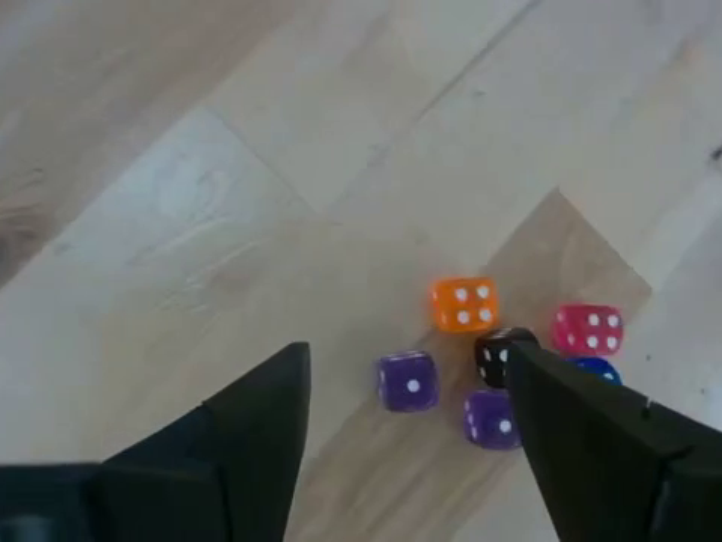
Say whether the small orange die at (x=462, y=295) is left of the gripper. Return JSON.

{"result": false}

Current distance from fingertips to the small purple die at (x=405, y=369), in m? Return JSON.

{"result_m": 0.015}

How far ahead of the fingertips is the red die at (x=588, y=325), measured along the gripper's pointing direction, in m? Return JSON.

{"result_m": 0.024}

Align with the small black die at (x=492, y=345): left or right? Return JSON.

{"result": "right"}

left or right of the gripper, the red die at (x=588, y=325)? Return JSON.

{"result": "right"}

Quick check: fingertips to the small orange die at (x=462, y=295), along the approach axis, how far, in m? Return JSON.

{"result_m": 0.020}

